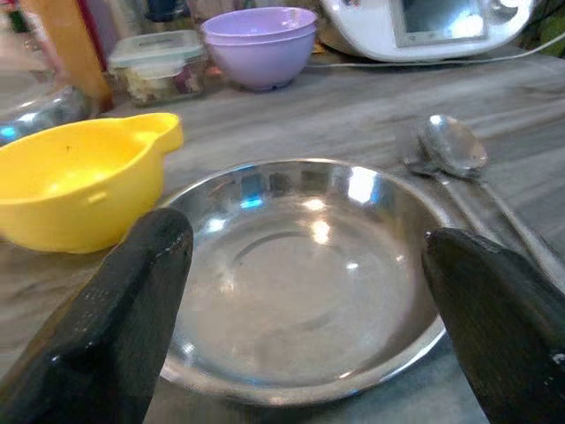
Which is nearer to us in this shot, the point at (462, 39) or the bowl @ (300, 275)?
bowl @ (300, 275)

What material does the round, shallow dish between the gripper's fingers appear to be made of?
Shiny metal, possibly stainless steel.

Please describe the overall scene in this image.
A grey, streaked countertop holds a shiny round metal dish, with two dark gripper fingers extending in from the lower corners. A yellow bowl-like container stands to the left, and metal spoons lie to the right. In the background are stacked purple bowls, a clear lidded container and part of a white device with a grey screen-like panel.

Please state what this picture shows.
The picture shows two dark gripper fingers on either side of a shallow, shiny metal dish on a grey, streaked surface, with various kitchen items around it.

